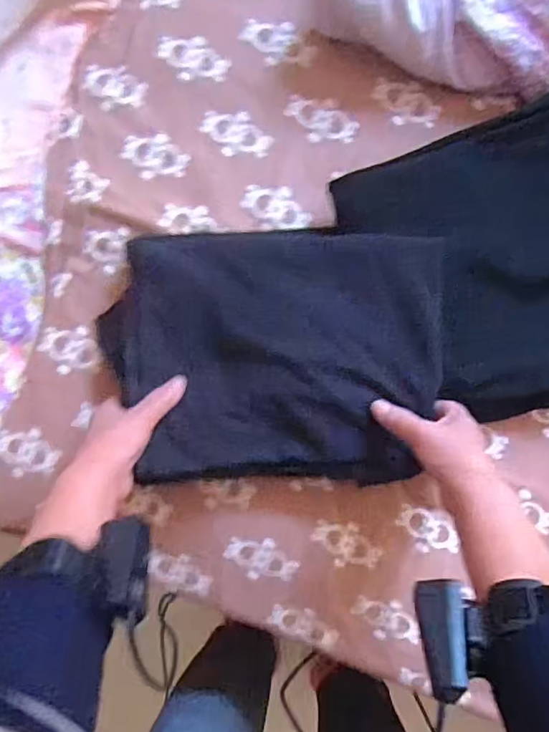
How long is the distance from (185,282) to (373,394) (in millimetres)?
217

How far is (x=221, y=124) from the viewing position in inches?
24.70

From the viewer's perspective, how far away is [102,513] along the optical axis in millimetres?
464

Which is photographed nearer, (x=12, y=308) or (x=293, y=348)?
(x=293, y=348)

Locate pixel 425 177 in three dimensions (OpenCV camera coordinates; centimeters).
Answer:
(14.5, -18.1, 55.1)

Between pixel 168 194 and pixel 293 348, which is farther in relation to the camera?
pixel 168 194

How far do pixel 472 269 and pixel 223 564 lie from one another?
410 mm

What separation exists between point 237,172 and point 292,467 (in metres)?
0.322

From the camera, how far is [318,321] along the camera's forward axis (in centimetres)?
55.8

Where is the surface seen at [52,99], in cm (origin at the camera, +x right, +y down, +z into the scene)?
(-23.9, -28.6, 61.5)

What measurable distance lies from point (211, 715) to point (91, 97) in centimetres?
70.6

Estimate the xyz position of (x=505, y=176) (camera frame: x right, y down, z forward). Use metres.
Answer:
(0.226, -0.185, 0.559)

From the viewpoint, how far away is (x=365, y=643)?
24.51 inches

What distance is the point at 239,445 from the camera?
579 mm

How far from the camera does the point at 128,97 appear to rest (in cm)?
62.4

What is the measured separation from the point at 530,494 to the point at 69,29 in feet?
2.305

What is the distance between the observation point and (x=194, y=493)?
0.613 m

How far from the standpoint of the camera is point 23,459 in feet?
2.009

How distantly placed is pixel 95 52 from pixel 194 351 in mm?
348

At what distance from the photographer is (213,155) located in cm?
62.3
